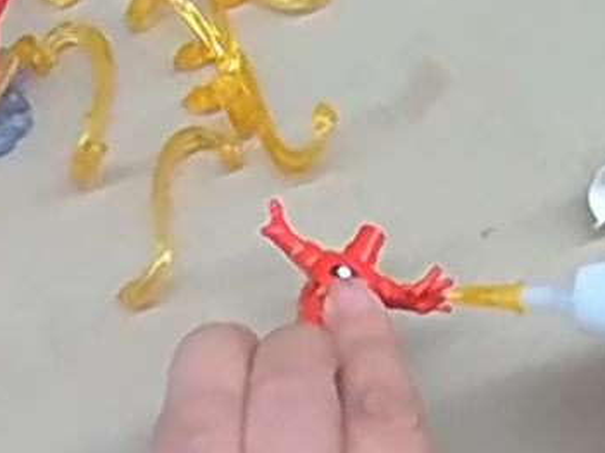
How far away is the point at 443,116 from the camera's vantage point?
1.189 feet

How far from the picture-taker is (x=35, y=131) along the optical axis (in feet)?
1.165

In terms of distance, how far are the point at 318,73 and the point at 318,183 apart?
0.126 feet

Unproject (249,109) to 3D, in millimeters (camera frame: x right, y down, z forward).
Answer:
(-15, -33, 350)

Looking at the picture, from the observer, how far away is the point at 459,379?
0.314m

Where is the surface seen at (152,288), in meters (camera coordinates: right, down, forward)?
(-0.039, 0.016, 0.328)

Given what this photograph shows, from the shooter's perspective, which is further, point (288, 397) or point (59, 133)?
point (59, 133)

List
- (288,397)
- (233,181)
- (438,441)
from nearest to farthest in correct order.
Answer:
(288,397) < (438,441) < (233,181)

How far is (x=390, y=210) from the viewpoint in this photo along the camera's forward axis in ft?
1.133

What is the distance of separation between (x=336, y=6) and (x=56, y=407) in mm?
147

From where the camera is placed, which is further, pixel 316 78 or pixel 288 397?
pixel 316 78

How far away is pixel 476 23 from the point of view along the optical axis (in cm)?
37.6

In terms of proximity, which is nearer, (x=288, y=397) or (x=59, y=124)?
(x=288, y=397)

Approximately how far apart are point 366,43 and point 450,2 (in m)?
0.030

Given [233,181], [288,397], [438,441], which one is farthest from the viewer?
[233,181]

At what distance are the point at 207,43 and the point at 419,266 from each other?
9.0 cm

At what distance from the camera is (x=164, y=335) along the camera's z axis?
0.327 m

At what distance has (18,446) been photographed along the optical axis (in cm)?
31.4

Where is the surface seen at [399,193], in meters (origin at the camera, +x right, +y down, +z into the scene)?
(0.027, -0.009, 0.348)

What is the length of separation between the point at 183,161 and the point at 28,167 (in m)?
0.045

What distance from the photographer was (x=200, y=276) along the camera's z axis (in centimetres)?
32.9

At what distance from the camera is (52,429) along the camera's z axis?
31.6 cm

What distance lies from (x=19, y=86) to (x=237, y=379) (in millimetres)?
152
